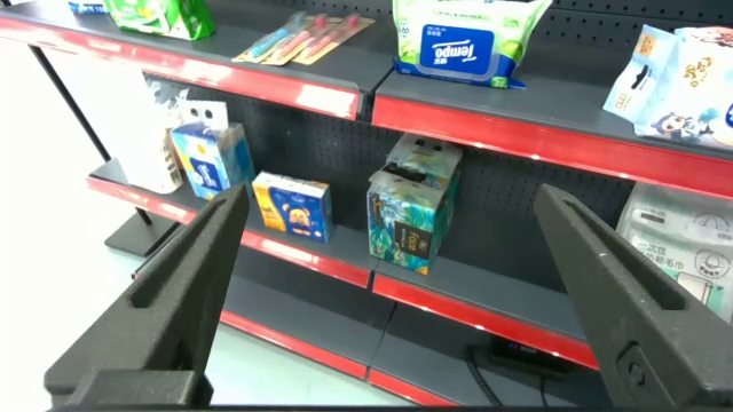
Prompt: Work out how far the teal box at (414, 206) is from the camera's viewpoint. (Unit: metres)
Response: Estimated at 0.644 m.

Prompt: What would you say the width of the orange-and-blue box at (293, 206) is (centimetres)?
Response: I'd estimate 15.8 cm.

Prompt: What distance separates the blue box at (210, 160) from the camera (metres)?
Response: The camera is 0.785 m from the blue box at (210, 160).

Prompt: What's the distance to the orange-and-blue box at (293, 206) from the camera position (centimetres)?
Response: 75.4 cm or so.

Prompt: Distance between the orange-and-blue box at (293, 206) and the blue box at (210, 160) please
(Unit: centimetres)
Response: approx 20.9 cm

